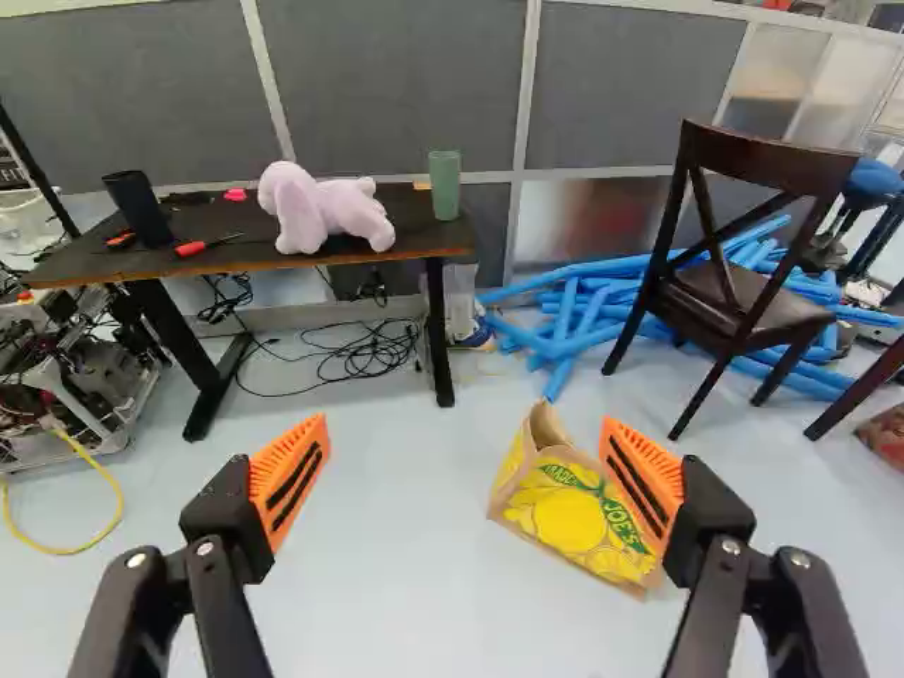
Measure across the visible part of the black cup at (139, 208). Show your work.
Physical size ≈ 7.7 cm
Opposite edges: (125, 216), (155, 201)
Size in pixels = √((155 - 125)² + (216 - 201)²) = 34 px
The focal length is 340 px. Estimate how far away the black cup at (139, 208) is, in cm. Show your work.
Depth = focal length × physical size / size in pixels = 340 × 7.7 / 34 = 77.0 cm
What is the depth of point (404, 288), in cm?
164.2
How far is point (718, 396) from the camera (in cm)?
135.6
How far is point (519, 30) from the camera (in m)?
1.07
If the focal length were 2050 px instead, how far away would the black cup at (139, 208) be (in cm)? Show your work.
Depth = focal length × physical size / size in pixels = 2050 × 7.7 / 34 = 464.3 cm
